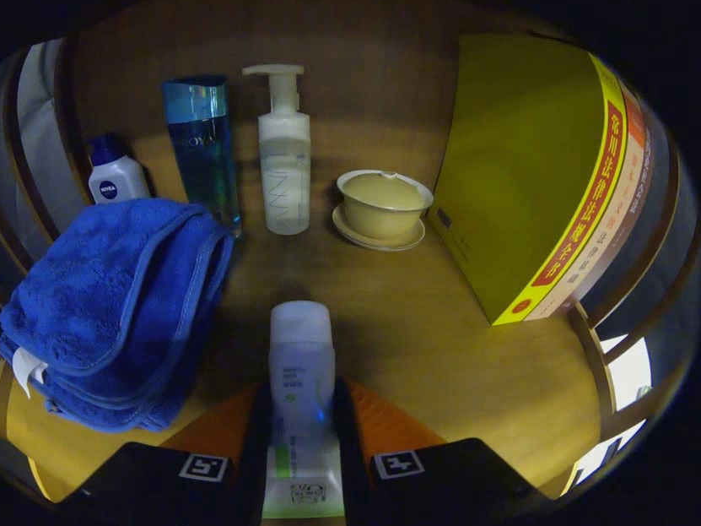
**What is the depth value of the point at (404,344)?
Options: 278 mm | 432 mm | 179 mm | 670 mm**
179 mm

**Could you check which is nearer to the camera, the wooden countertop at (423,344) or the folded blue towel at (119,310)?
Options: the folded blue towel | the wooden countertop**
the folded blue towel

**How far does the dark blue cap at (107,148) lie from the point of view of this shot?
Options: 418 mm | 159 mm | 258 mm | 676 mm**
159 mm

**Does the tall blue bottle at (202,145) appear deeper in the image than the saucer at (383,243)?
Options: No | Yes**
No

